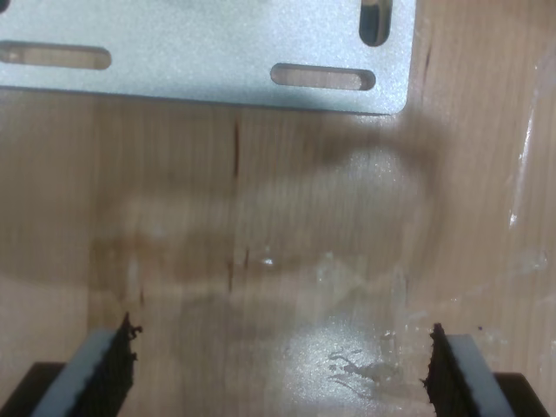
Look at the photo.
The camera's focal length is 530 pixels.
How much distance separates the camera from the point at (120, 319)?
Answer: 0.168 meters
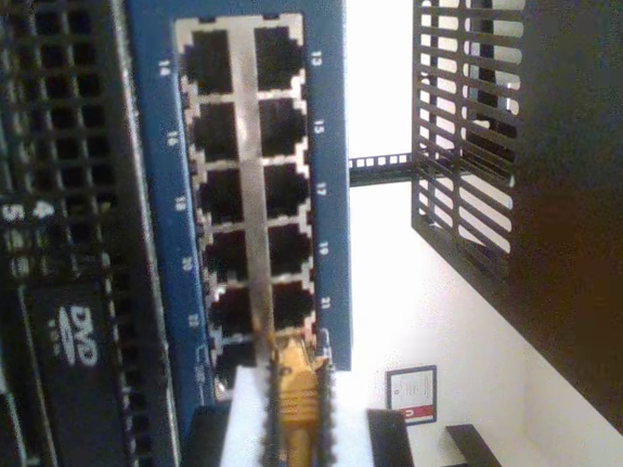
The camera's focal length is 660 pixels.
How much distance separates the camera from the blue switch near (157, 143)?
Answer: 0.134 meters
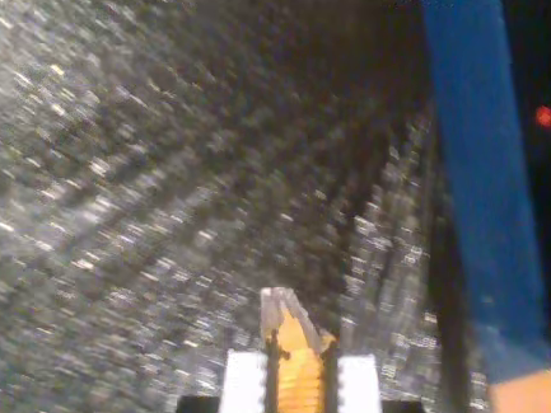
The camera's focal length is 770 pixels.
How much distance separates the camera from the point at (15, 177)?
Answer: 0.309 meters
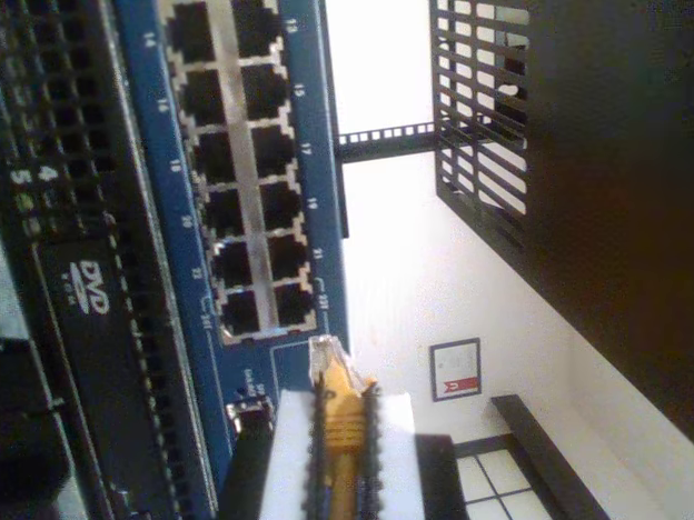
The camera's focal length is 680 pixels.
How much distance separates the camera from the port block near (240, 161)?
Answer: 0.160 meters
